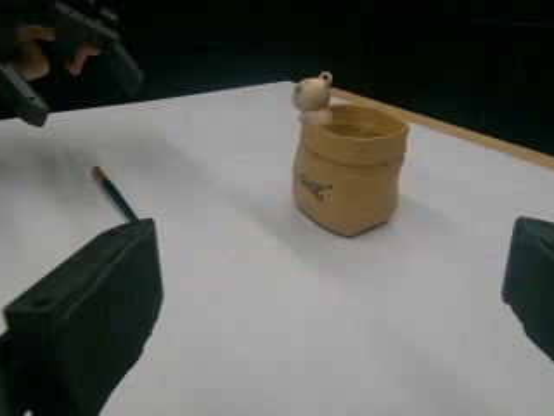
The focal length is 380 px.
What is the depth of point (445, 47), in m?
1.446
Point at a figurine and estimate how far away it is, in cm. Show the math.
Location: (312, 92)
Opposite edges: (293, 98), (329, 98)
Span in pixels = 329 - 293 = 36 px
Real span ~ 2.5 cm
Distance = focal length * real span / span in pixels = 380 * 2.5 / 36 = 26.4 cm
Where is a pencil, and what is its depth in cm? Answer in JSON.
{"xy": [103, 181], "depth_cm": 33.0}
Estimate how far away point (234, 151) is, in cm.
40.7
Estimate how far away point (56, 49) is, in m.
0.312
